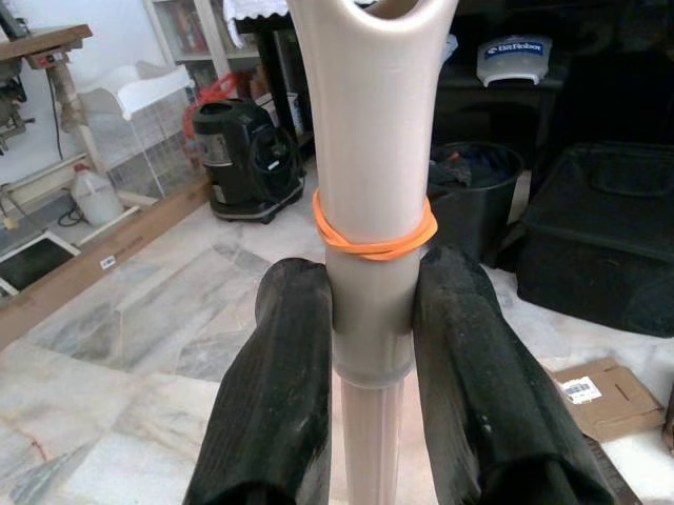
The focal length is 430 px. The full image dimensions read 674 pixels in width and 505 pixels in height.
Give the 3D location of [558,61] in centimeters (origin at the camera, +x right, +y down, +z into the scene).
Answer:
(53.8, -47.0, 106.9)

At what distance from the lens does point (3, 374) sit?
115.6 cm

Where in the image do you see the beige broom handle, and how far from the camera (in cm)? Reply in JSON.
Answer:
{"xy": [371, 210], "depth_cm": 7.7}

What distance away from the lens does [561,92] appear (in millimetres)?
1037

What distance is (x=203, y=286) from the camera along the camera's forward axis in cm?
131.2

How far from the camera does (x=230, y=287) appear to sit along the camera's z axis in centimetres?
128.7

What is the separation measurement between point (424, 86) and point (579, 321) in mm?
1090

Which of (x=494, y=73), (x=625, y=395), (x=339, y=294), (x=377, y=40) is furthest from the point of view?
(x=494, y=73)

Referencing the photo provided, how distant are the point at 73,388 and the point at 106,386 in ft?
0.30

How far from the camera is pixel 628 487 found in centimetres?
71.3

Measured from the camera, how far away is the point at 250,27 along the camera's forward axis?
4.583 feet

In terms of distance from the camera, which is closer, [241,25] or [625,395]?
[625,395]

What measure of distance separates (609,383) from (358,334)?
3.157 feet

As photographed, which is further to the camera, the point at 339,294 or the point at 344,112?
the point at 339,294

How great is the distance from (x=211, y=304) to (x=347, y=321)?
3.986 feet

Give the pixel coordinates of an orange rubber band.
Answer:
(369,248)

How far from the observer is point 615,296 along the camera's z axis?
0.91 metres

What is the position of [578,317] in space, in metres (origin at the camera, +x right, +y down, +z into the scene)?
(0.548, 0.156, 0.997)

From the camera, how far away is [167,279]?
1370 millimetres
